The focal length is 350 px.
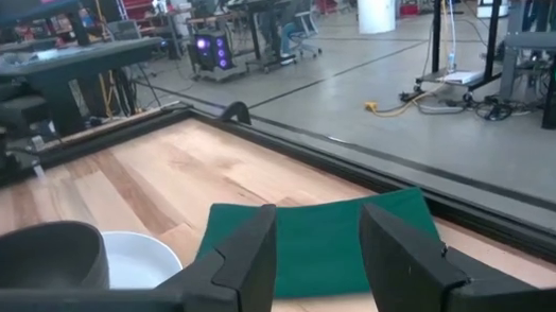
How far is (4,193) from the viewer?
1.878 feet

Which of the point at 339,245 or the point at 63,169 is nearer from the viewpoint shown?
the point at 339,245

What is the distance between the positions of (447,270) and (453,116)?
9.219 ft

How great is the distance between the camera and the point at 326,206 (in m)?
0.374

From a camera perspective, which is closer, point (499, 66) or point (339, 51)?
point (499, 66)

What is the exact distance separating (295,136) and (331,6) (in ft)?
10.531

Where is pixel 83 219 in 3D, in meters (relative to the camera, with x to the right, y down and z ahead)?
(-0.259, 0.084, 0.461)

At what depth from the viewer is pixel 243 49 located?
479.8cm

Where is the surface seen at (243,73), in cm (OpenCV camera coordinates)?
(-45.0, -108.0, 452.6)

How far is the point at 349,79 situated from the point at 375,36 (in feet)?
5.816

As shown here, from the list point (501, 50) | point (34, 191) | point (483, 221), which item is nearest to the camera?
point (483, 221)

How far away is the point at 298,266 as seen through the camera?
30.5cm

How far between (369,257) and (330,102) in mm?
3192

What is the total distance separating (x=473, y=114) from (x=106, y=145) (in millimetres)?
2564

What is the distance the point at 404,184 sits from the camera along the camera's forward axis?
384 mm

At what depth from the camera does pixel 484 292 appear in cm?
5.4

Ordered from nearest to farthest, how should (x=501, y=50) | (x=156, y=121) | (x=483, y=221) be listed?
(x=483, y=221)
(x=156, y=121)
(x=501, y=50)

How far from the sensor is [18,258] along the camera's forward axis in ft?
0.998

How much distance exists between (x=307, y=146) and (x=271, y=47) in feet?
14.381

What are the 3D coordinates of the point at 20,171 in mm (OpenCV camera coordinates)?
(-451, 27, 606)

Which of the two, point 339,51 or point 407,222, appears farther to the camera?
point 339,51

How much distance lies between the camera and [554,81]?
2.058m

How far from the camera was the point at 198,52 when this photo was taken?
449.3cm
